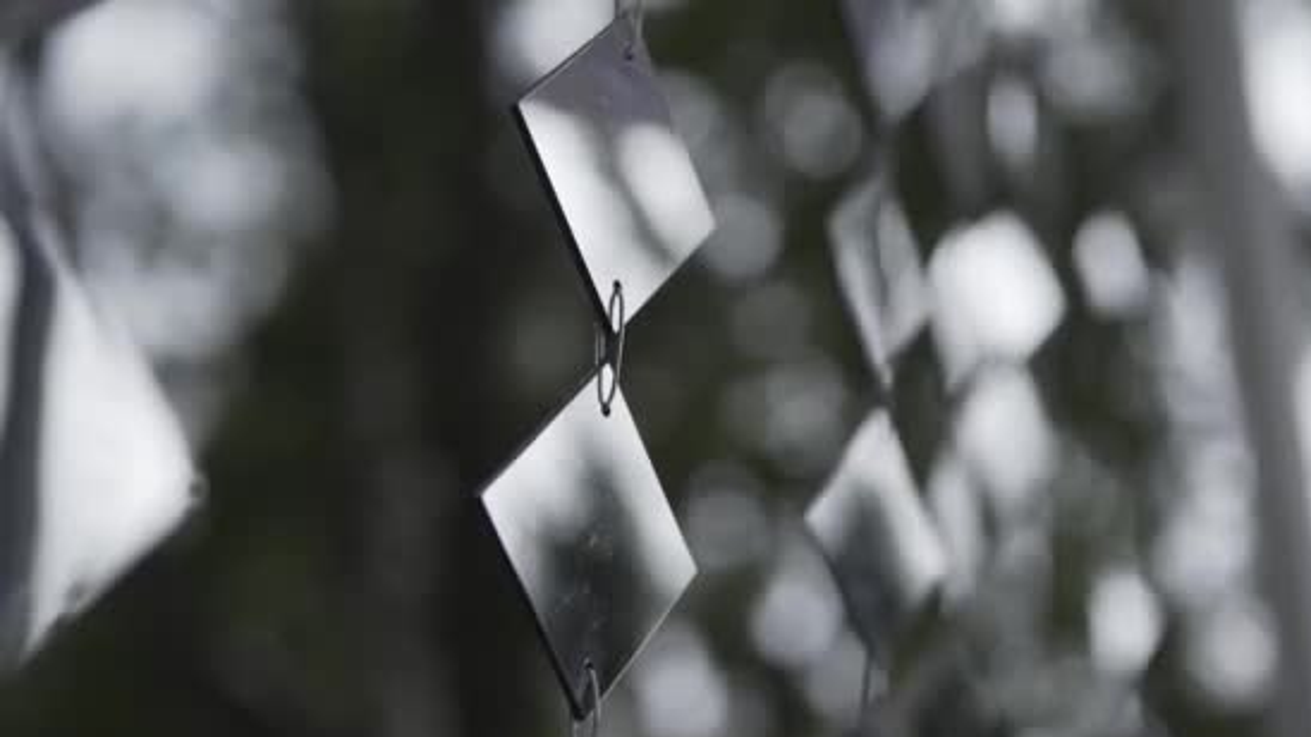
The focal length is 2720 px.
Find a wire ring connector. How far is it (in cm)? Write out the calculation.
Pixel: (611, 348)
Endpoints: (606, 415), (618, 281)
Apparent size = √((618 - 606)² + (415 - 281)²) = 135 px
Physical size ≈ 2.4 cm
Depth = focal length × physical size / apparent size = 2720 × 2.4 / 135 = 48.4 cm
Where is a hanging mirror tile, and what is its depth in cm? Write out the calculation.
Pixel: (589, 539)
Endpoints: (572, 398), (608, 690)
Apparent size = √((608 - 572)² + (690 - 398)²) = 294 px
Physical size ≈ 5.1 cm
Depth = focal length × physical size / apparent size = 2720 × 5.1 / 294 = 47.2 cm
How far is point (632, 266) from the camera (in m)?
0.493
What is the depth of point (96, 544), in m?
0.479
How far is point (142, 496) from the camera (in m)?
0.491
